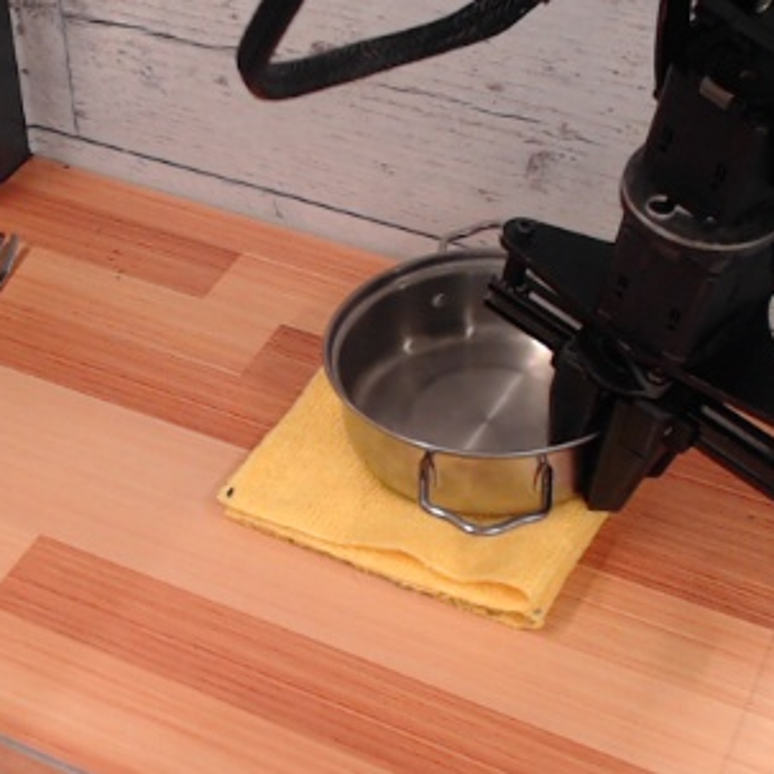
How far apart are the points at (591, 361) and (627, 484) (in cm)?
3.8
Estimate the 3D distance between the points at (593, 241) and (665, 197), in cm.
5.6
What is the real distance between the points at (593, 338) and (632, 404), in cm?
2.2
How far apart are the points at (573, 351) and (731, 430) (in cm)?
4.7
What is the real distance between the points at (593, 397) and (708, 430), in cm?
3.3
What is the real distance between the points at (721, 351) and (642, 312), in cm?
2.5
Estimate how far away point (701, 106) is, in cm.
34.8
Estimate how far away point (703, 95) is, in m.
0.346
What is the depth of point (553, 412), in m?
0.439
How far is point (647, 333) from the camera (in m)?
0.399
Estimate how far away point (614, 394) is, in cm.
43.9
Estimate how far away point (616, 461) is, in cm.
43.0
